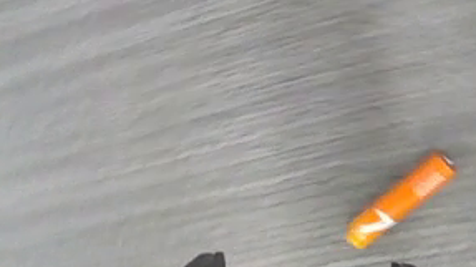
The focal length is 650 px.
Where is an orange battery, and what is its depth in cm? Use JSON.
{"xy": [437, 169], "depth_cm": 21.3}
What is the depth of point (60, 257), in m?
0.268
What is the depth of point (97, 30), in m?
0.246
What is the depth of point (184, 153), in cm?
24.4
